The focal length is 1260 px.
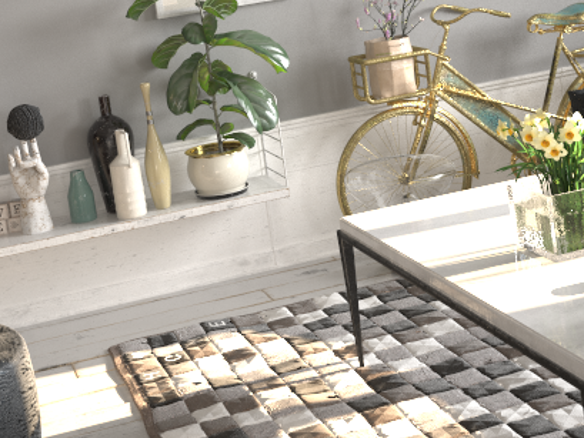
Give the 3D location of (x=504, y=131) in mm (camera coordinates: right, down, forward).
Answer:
(559, -229, 3325)

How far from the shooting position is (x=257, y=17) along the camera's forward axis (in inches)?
198

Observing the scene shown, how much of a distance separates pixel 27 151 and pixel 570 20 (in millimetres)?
2258

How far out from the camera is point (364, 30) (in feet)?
16.5

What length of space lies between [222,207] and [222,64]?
56 cm

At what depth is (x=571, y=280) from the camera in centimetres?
309

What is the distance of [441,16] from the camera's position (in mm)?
5281

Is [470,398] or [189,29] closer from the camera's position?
[470,398]

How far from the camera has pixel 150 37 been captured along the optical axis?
491cm

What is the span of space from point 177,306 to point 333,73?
113 cm

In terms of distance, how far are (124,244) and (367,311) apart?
1078mm

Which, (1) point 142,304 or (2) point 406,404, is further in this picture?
(1) point 142,304

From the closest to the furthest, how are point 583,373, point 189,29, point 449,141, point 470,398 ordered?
point 583,373 < point 470,398 < point 189,29 < point 449,141

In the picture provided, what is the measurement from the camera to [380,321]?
444cm

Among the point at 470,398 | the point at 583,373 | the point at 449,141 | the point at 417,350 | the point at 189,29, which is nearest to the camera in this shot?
the point at 583,373

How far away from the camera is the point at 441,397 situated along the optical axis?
3.76 m

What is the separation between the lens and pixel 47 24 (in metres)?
4.78

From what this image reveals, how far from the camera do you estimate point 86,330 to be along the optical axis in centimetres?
483

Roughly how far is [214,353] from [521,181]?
142 cm

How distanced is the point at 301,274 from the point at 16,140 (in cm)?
125

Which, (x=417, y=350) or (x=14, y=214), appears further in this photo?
(x=14, y=214)

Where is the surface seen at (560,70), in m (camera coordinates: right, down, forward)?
(1.17, -0.64, 5.48)

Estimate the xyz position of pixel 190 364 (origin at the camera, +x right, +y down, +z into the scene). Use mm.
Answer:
(-336, 475, 4285)
